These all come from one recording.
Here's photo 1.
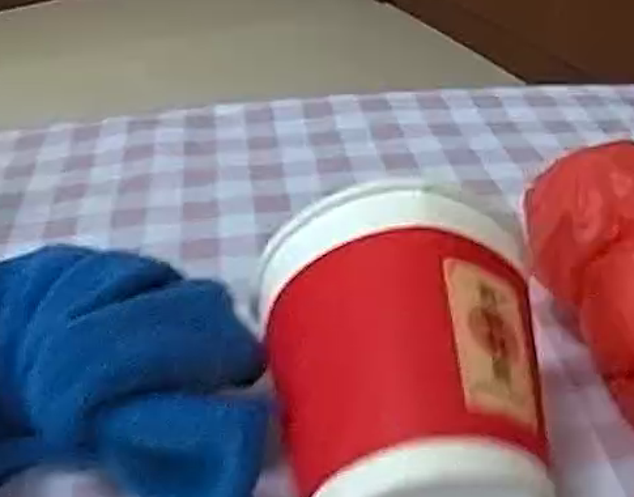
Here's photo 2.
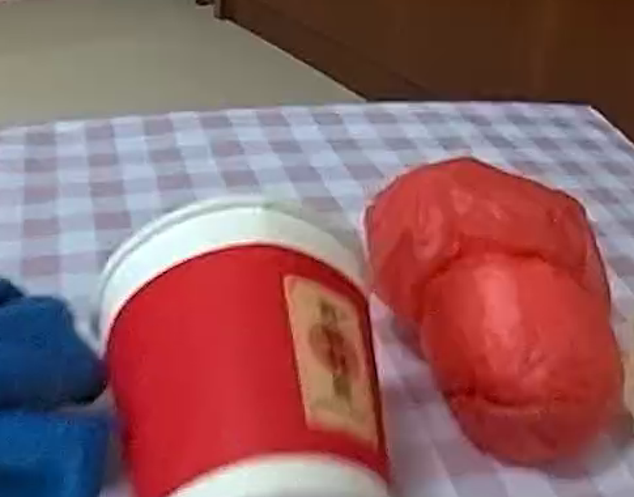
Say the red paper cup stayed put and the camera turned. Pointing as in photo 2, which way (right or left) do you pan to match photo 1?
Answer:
left
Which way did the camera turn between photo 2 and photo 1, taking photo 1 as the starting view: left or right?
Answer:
right
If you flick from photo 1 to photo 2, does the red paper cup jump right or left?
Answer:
left
